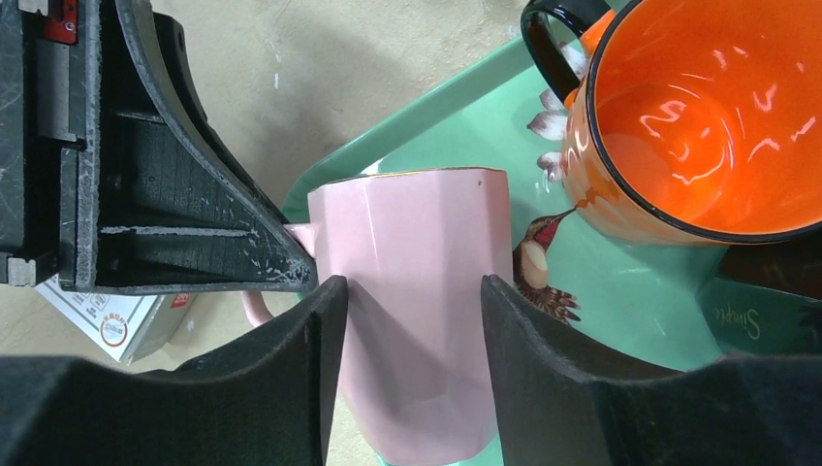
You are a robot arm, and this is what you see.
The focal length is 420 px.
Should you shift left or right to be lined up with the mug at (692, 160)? right
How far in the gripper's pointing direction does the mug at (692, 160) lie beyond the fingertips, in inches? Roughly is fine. around 3in
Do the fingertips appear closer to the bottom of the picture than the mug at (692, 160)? yes
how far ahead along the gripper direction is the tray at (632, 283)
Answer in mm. around 31mm
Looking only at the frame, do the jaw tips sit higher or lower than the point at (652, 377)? higher
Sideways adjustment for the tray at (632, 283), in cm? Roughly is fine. right: 11cm
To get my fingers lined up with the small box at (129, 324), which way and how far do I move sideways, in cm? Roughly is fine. left: 15cm
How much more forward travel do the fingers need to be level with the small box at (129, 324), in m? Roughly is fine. around 0.02m
